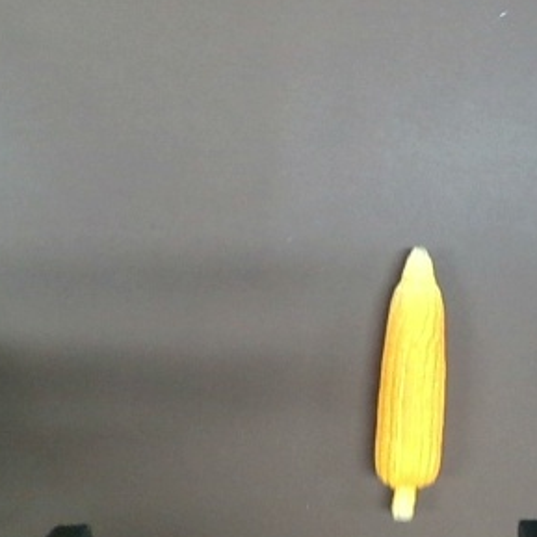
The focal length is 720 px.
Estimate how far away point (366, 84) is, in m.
0.549
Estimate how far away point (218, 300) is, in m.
0.566
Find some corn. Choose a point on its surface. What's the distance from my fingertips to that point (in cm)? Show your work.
Where the fingertips would meet: at (308, 532), depth ≈ 16.4 cm
Corn: at (411, 407), depth ≈ 52.9 cm
Forward = object depth - fingertip depth = 52.9 - 16.4 = 36.5 cm
Right of the fingertips ≈ 5.2 cm
Down from the fingertips ≈ 4.1 cm
Straight-line distance = sqrt(forward^2 + right^2 + down^2) = sqrt(36.5^2 + 5.2^2 + 4.1^2) = 37.1 cm
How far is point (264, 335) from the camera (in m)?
0.568
